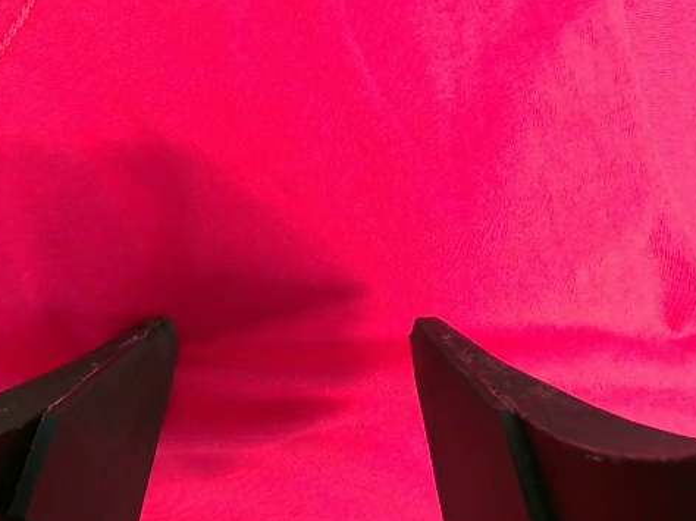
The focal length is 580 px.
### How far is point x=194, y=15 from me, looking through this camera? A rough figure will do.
About 0.12 m

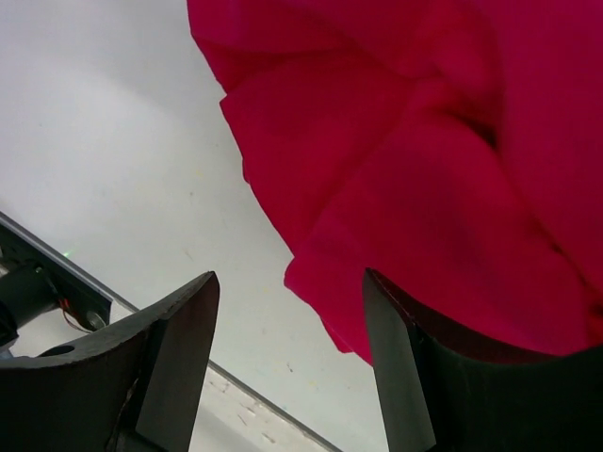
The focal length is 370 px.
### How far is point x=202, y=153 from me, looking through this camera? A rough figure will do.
About 0.27 m

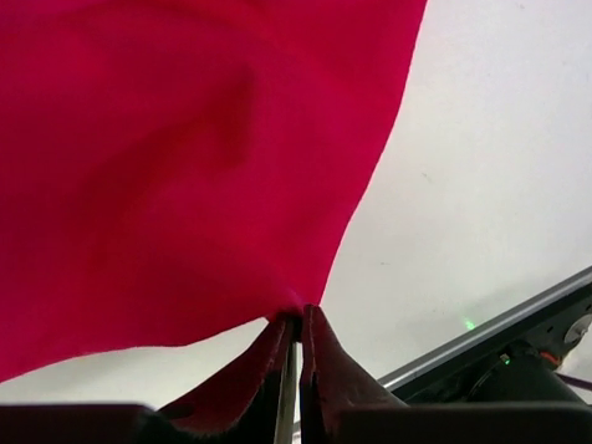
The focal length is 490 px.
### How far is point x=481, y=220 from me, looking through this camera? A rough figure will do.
About 0.25 m

